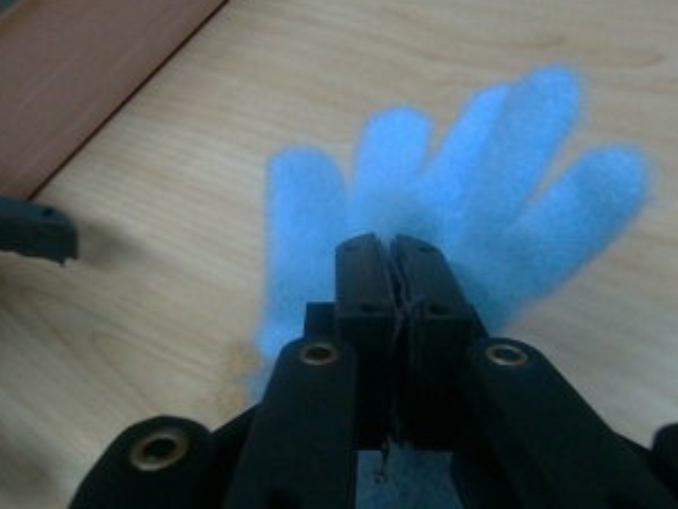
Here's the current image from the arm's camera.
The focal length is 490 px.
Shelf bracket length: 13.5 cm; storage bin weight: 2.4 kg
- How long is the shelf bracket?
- The shelf bracket is 13.5 cm long.
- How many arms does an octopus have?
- An octopus has eight arms.
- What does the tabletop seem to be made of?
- Light-coloured wood or wood laminate.
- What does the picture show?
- A black robotic gripper is positioned over a fuzzy blue glove lying on a light wood-grain surface.
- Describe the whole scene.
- A blue knit glove lies spread out on a pale wood-grain surface, with a black gripper in front of it covering part of the palm. A reddish-brown panel or board crosses the top left corner, and a dark object sticks in from the left edge. The image is slightly blurry.
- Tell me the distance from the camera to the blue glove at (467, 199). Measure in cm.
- 18.4 cm.
